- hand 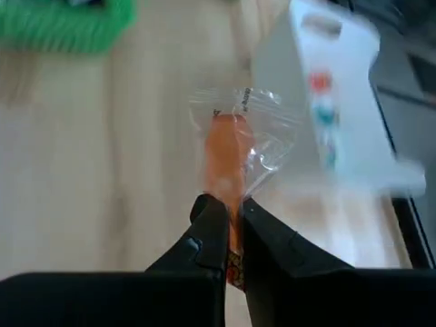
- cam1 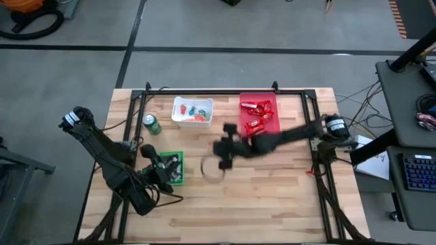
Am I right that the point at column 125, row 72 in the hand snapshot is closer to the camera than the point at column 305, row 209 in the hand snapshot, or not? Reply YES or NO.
YES
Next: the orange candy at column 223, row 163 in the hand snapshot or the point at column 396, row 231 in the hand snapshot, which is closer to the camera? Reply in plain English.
The orange candy at column 223, row 163 in the hand snapshot is closest.
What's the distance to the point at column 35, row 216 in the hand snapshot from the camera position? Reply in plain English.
Roughly 19.0 cm from the viewpoint.
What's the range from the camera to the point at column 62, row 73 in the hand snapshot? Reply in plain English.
Roughly 22.7 cm from the viewpoint.
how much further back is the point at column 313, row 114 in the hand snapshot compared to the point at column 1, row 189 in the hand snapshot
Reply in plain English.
It's 5.1 cm deeper.
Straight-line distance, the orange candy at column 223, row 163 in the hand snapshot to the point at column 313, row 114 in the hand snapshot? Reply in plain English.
approx 15.4 cm
